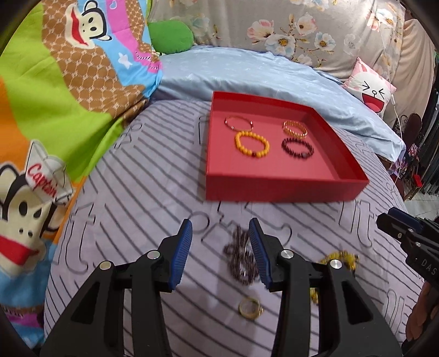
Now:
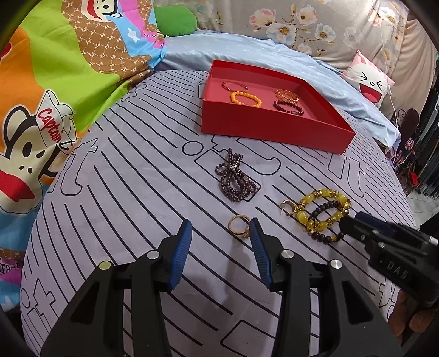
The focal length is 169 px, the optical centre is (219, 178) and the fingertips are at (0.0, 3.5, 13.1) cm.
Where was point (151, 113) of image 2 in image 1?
[148, 170]
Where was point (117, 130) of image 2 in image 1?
[113, 195]
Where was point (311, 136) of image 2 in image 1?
[325, 193]
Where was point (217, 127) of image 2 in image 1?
[224, 196]
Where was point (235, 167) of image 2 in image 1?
[244, 250]
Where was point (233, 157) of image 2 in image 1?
[242, 236]
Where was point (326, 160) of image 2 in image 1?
[337, 214]
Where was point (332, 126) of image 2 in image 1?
[347, 181]
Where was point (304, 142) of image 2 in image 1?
[316, 199]
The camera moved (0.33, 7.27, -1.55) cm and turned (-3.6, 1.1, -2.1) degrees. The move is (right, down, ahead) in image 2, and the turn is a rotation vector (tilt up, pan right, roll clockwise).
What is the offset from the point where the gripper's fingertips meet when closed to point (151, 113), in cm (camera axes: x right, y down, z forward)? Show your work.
Same point in image 1: (148, 170)
Lens distortion: too large to triangulate
Depth: about 23.5 cm
Right of the camera: about -10.6 cm
Down from the camera: about -10.2 cm
From the fingertips = (right, down, depth) - fingertips = (-10.6, -10.2, 23.5) - (0.0, 3.5, 13.1) = (-10.6, -13.7, 10.4) cm
Between the fingers? no
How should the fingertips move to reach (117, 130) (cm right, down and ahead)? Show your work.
Same point in image 1: (113, 195)
Lens distortion: too large to triangulate
Depth: about 20.3 cm
Right of the camera: about -14.7 cm
Down from the camera: about -6.8 cm
From the fingertips = (right, down, depth) - fingertips = (-14.7, -6.8, 20.3) - (0.0, 3.5, 13.1) = (-14.7, -10.3, 7.2) cm
Between the fingers? no
